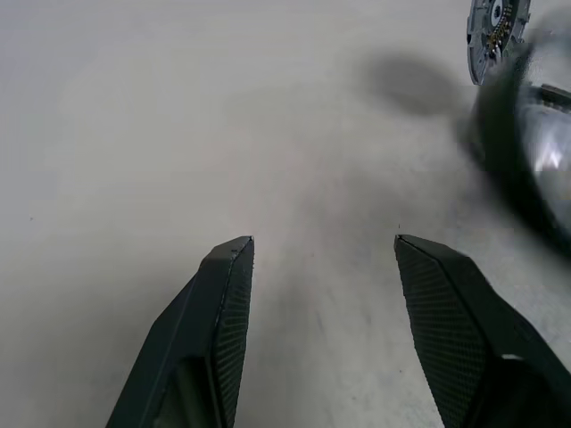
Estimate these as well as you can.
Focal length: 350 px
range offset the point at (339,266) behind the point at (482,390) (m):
0.101
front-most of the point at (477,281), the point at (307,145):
point at (477,281)
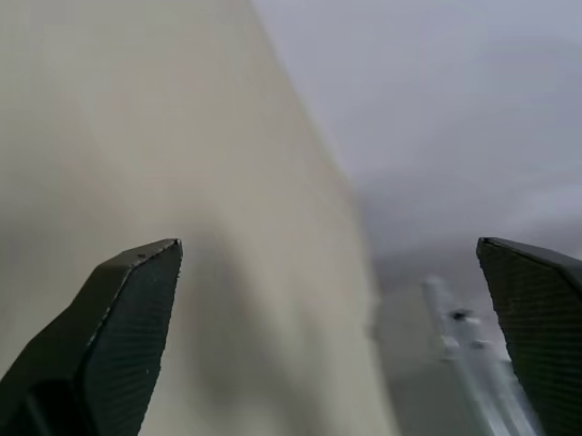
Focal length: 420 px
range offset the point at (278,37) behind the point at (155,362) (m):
0.506
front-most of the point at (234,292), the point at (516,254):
point at (516,254)
